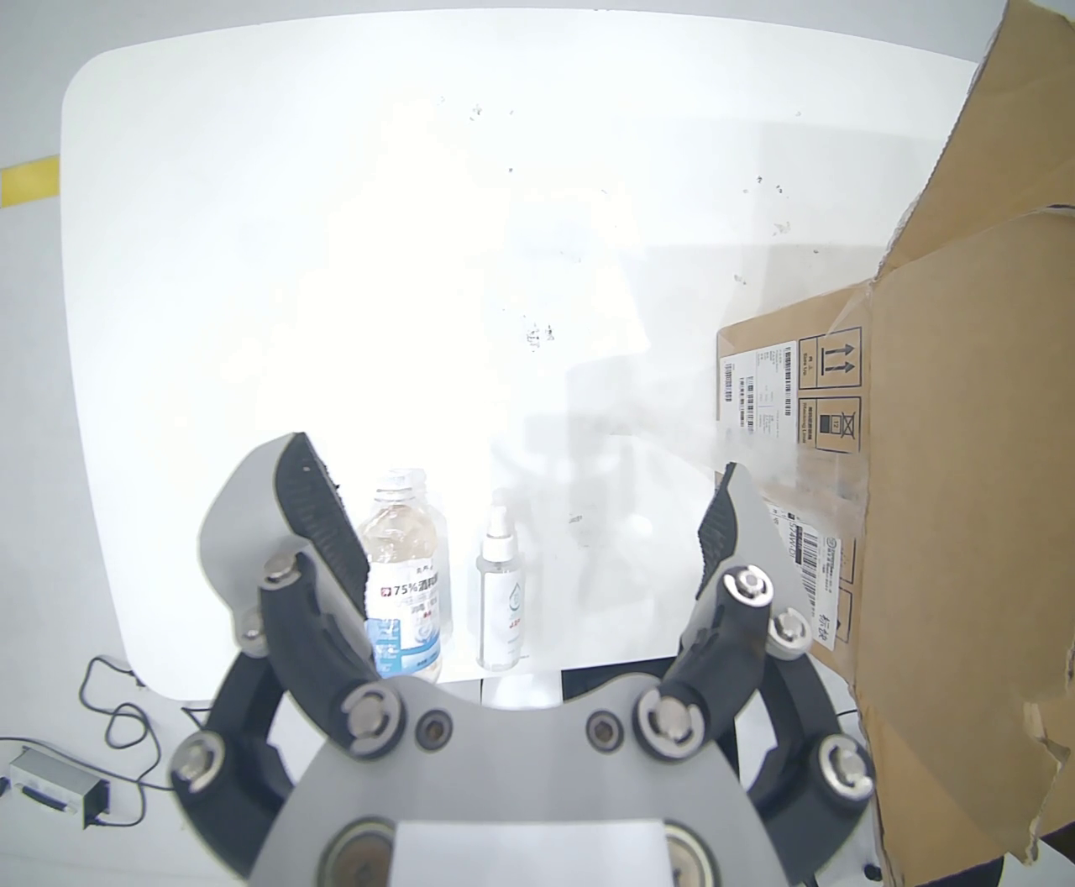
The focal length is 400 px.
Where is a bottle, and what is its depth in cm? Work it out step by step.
Position in the image: (501, 592)
Edges: (499, 506), (501, 670)
Size in the image = √((501 - 499)² + (670 - 506)²) = 164 px
True size ≈ 14.2 cm
Distance = focal length × true size / size in the image = 400 × 14.2 / 164 = 34.6 cm
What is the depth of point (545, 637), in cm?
37.9
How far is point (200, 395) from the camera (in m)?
0.330
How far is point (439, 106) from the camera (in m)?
0.320
